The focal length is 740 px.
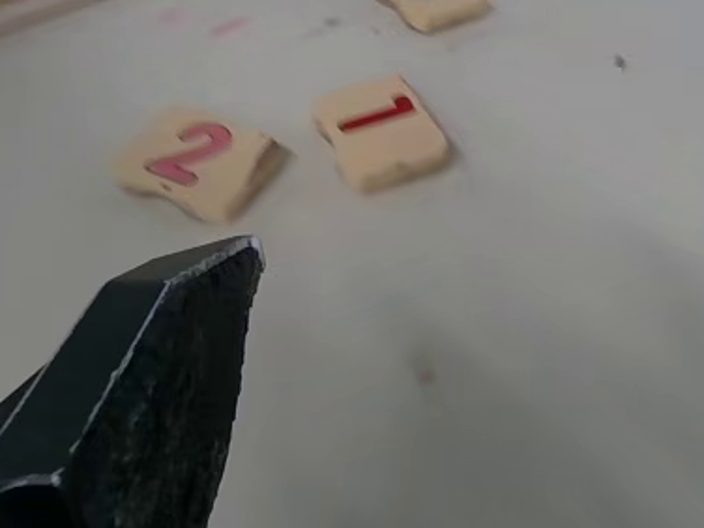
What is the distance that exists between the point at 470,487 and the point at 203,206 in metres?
0.087

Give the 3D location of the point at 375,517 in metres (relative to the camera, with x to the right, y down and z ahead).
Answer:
(0.004, 0.042, 0.124)

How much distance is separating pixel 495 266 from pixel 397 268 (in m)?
0.021

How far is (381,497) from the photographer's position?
127 mm

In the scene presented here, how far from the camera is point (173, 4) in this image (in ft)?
0.776

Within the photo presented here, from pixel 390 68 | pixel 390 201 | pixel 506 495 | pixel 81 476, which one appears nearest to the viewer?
pixel 81 476

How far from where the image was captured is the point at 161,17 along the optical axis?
0.232 meters

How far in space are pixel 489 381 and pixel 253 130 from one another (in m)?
0.088

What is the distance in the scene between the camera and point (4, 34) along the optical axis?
22.8 centimetres

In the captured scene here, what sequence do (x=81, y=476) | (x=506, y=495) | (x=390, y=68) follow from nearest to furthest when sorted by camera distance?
(x=81, y=476), (x=506, y=495), (x=390, y=68)

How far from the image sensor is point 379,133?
185 mm

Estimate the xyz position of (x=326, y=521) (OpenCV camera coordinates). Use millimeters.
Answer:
(-4, 41, 123)

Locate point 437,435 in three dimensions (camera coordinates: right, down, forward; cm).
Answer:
(1.6, 3.1, 13.5)

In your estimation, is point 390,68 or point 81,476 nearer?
point 81,476

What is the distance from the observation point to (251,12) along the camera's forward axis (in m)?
0.232

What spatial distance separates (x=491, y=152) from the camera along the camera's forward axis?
0.185 m

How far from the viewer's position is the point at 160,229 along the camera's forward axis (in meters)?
0.173

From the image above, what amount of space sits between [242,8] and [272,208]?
91mm

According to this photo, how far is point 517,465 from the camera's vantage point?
0.425ft

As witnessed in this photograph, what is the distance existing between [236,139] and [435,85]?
0.059 m

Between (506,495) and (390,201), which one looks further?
(390,201)

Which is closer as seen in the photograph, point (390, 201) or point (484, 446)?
point (484, 446)

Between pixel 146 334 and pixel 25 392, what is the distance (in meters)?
0.011
